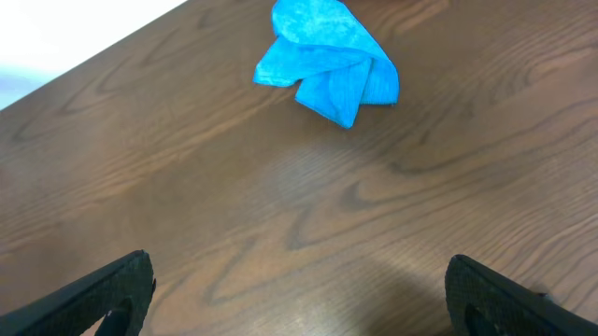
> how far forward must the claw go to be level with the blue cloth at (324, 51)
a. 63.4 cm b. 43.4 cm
b
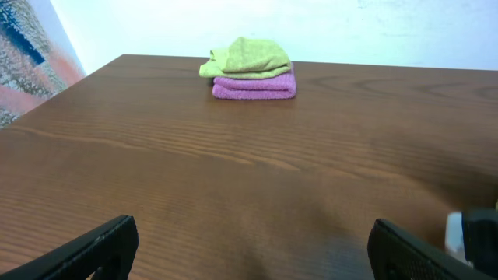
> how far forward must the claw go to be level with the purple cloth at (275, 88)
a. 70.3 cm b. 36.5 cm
b
